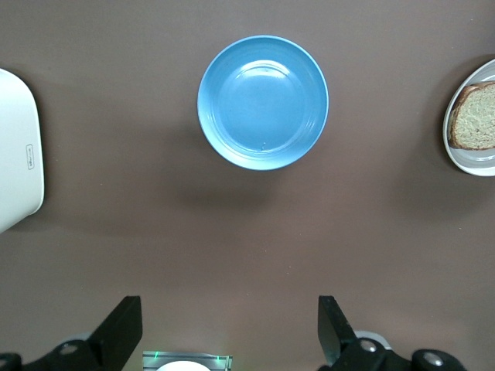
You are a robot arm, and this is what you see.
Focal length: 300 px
**Question:** How far is the blue plate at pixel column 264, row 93 from the fingertips, broken down into sideways, up-down and forward-back?
**Answer:** Right 3.1 centimetres, then up 18.4 centimetres, then forward 31.9 centimetres.

